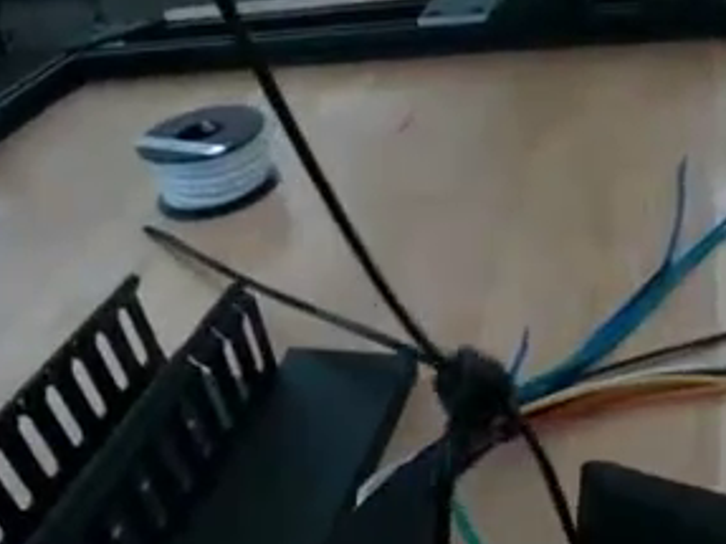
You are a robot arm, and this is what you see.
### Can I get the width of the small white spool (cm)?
Around 6.1 centimetres, I'd say.

